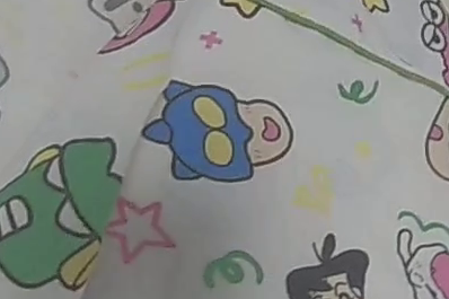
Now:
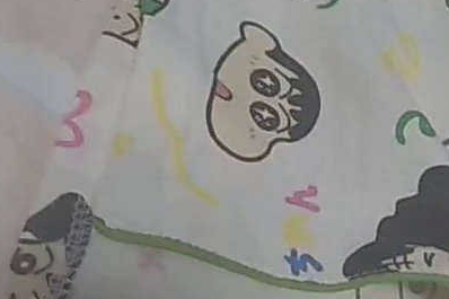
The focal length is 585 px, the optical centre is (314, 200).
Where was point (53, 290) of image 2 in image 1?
out of view
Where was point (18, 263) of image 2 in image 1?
out of view
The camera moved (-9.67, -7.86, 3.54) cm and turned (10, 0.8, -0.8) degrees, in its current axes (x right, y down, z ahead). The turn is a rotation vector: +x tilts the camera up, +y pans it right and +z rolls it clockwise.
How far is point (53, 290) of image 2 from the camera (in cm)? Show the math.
Match in image 1: out of view, so can't triangulate
Depth by eye ≈ 13.6 cm
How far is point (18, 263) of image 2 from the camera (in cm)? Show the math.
Match in image 1: out of view, so can't triangulate
Depth by eye ≈ 13.1 cm
